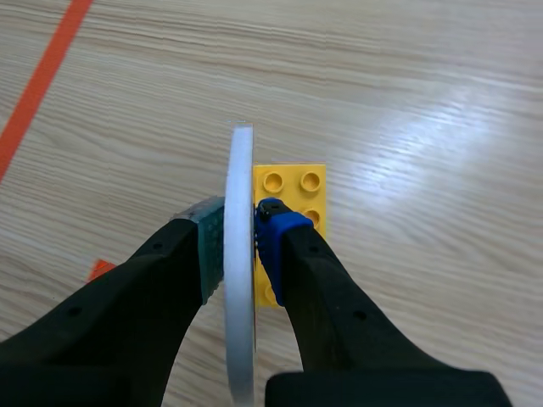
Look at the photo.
Operator: Find the thin white board. Give the pixel, then the depth in m. Return JSON.
Robot: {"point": [243, 297], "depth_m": 0.075}
Operator: Find a yellow studded brick plate. Give the pixel, then the depth in m. Return JSON.
Robot: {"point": [294, 191], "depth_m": 0.141}
Operator: For this image, determine the depth of pixel (361, 275). Measure in m. Return JSON.
Robot: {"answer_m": 0.181}
